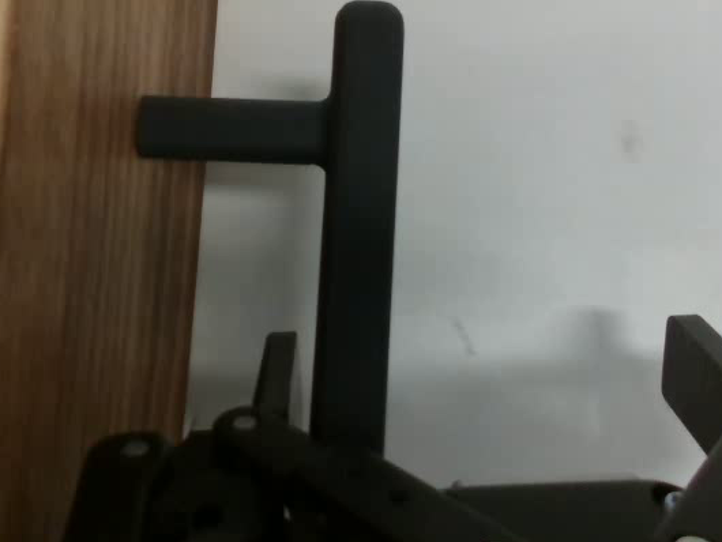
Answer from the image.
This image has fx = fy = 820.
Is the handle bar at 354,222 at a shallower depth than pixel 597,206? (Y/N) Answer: Y
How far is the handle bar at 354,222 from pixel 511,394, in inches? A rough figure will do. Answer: 3 in
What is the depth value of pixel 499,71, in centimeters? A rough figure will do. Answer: 23 cm
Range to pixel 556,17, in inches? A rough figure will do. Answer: 9 in
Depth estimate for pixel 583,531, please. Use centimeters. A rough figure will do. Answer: 11 cm
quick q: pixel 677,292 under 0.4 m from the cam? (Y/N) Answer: Y
